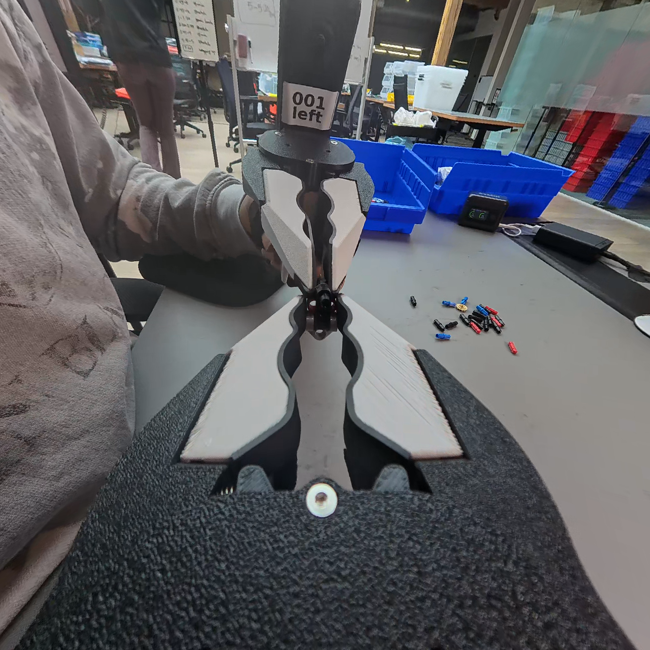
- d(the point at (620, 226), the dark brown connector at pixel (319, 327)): 4443 millimeters
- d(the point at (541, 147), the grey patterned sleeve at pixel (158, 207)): 6030 millimeters
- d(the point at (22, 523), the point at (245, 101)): 3350 millimeters
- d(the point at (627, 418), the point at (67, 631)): 358 millimeters
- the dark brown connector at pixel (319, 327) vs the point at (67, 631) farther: the dark brown connector at pixel (319, 327)
